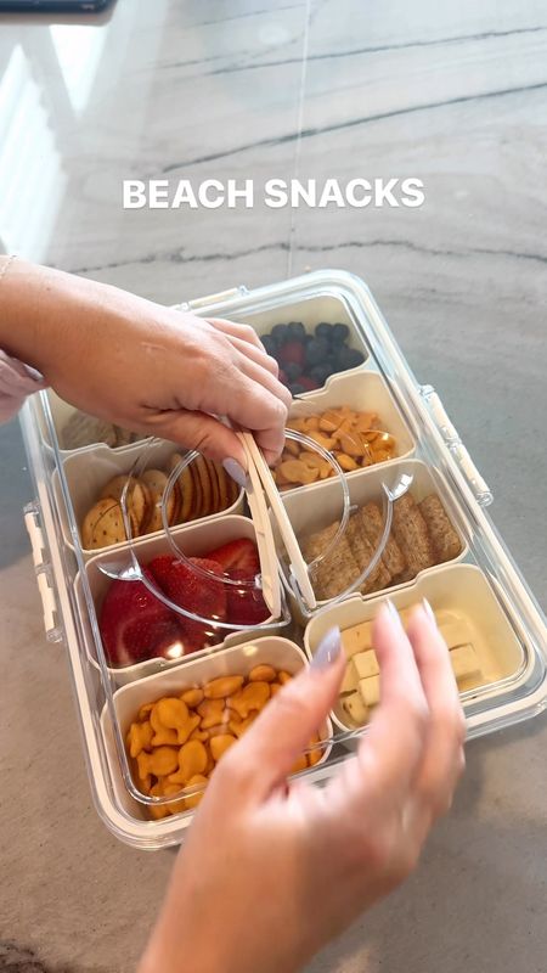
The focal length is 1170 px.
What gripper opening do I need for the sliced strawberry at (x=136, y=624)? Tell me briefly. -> Close to 3.5 cm.
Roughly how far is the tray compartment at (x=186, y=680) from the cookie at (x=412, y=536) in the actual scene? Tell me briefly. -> Around 13.3 cm.
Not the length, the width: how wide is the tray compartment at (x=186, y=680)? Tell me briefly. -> Around 8.3 cm across.
